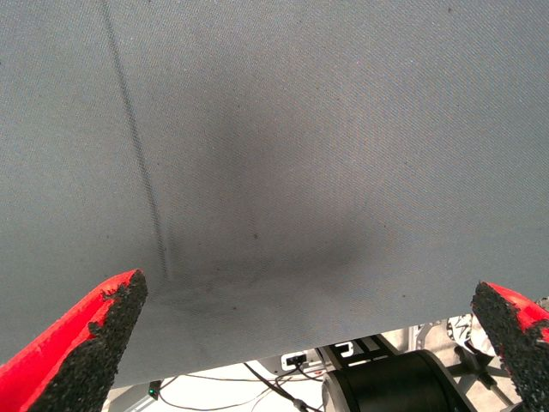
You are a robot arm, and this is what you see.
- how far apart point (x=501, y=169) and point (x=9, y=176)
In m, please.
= 0.251
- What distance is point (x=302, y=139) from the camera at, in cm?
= 16.3
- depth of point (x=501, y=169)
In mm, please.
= 192
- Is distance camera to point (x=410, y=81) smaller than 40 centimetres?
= Yep.
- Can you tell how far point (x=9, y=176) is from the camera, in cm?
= 14.2
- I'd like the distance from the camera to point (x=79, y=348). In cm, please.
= 6.7
